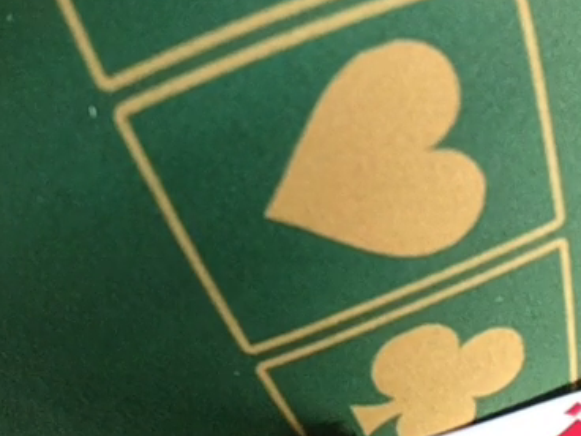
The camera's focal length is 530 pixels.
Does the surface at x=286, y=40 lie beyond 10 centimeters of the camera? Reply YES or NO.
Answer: NO
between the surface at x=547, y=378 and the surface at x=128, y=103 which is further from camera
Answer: The surface at x=547, y=378
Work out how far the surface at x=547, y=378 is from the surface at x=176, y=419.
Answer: 7 centimeters
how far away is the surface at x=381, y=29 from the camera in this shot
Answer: 6 centimeters
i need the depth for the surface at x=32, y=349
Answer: 8 centimeters
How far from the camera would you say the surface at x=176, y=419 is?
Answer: 9 centimeters
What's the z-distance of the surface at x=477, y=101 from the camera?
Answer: 7 centimeters
